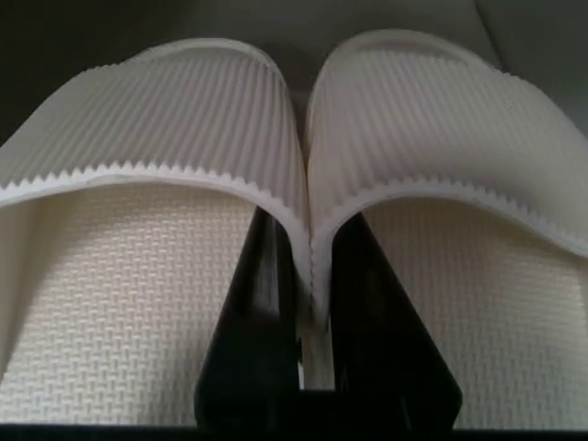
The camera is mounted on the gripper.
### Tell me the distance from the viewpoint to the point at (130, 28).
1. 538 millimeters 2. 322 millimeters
2

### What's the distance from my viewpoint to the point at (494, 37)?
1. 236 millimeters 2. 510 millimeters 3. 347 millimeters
3

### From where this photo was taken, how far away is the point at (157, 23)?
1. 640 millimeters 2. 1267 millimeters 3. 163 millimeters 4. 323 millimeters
4

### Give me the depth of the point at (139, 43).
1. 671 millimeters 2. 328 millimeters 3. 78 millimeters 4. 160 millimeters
2

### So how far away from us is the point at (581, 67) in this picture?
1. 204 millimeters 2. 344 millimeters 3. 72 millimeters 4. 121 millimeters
2

